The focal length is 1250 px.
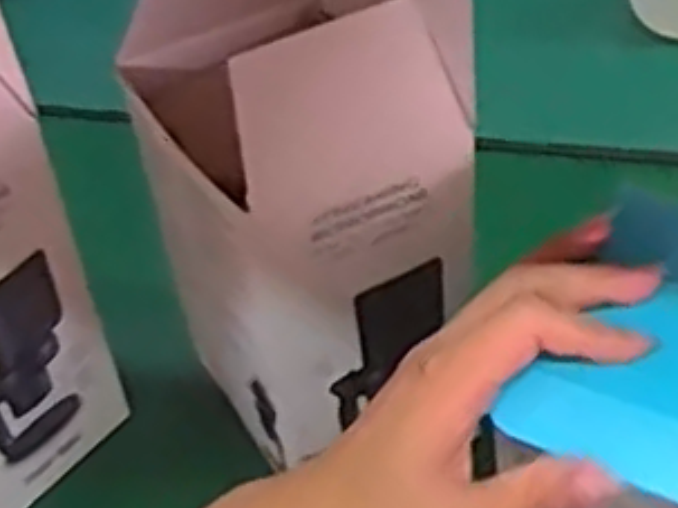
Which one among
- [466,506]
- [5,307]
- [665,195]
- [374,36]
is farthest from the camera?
[665,195]

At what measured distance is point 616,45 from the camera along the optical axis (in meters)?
1.01

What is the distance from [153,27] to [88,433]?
251mm

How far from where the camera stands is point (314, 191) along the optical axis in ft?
1.86

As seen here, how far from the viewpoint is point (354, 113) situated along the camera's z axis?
569 mm

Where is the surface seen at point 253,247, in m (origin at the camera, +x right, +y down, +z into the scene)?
(-0.039, -0.003, 0.576)

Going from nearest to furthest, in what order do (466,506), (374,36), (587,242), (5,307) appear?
(466,506), (587,242), (374,36), (5,307)

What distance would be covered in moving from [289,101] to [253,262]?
0.08 meters

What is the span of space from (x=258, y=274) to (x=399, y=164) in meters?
0.09

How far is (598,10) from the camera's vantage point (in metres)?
1.02

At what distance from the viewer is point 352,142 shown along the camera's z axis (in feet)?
1.87

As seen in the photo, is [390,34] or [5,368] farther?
[5,368]

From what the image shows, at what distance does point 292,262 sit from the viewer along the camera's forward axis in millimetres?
583

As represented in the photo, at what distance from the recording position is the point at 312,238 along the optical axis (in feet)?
1.89

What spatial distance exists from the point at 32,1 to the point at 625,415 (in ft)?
2.85

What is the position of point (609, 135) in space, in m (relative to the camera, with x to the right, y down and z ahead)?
(0.210, -0.092, 0.963)

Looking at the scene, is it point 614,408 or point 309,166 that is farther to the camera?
point 309,166

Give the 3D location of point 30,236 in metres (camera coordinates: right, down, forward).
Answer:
(-0.160, -0.009, 0.650)

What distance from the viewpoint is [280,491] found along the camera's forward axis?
0.47m

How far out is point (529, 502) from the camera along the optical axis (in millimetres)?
441

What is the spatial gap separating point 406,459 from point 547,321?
2.85 inches

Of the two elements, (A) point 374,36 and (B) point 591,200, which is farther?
(B) point 591,200

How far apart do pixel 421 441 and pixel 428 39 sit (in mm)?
205
